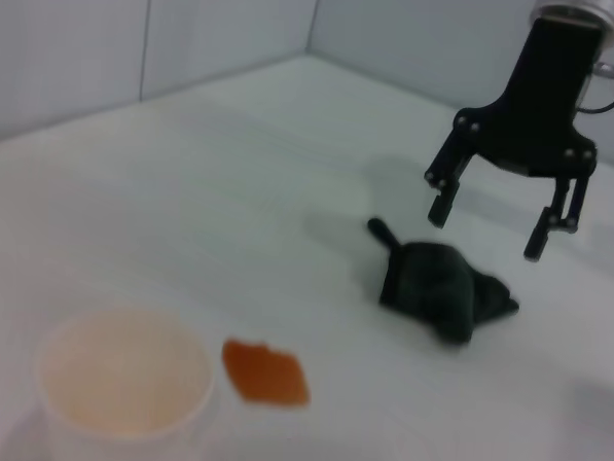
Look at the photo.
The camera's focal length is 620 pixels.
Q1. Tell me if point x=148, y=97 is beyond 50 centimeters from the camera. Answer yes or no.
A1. Yes.

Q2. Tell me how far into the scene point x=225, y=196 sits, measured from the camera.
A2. 55.1 centimeters.

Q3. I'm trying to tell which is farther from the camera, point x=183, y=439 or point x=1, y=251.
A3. Point x=1, y=251.

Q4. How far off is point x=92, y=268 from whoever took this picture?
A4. 42.8 centimeters.

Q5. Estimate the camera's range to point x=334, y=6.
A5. 94.6 centimeters.

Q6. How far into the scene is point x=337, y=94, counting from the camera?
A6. 85.4 centimeters.

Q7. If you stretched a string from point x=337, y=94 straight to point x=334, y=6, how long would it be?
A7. 17.6 centimeters.

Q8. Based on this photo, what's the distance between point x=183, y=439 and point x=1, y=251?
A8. 19.2 centimeters.

